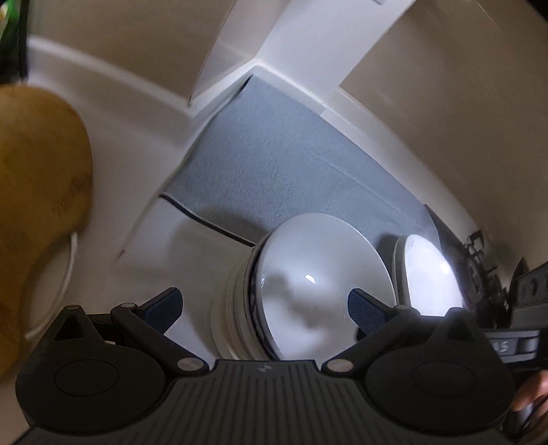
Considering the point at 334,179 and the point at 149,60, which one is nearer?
the point at 149,60

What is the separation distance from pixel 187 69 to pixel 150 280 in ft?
0.642

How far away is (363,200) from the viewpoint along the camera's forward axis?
39.0 cm

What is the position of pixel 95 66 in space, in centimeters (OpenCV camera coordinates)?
(-19.7, -18.2, 18.7)

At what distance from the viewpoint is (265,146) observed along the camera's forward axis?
327mm

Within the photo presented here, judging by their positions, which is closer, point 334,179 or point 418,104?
point 334,179

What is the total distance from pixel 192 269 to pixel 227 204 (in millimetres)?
80

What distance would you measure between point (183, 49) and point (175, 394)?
256mm

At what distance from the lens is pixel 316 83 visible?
387 millimetres

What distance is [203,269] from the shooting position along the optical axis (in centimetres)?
20.5

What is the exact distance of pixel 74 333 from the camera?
0.071m

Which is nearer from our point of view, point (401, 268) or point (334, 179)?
point (401, 268)

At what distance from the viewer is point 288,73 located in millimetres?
381

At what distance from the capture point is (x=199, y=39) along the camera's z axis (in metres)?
0.175

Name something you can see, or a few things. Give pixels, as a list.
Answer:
- wooden board (41,171)
- bowls (308,291)

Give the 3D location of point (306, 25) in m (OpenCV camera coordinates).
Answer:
(0.056, -0.326, 0.305)

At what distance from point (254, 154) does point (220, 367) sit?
0.281 meters

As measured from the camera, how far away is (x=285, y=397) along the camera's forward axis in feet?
0.159
